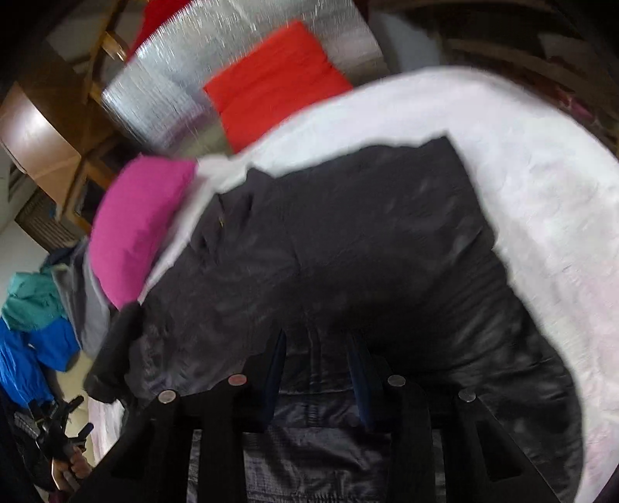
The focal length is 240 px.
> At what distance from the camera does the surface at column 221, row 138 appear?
79.4cm, roughly.
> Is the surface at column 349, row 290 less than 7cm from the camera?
no
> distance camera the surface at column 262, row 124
About 54.0cm from the camera.
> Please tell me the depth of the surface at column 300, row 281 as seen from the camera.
Depth: 18.0cm.
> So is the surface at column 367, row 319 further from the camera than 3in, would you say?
yes
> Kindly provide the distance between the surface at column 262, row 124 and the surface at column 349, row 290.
The distance is about 58.6cm.
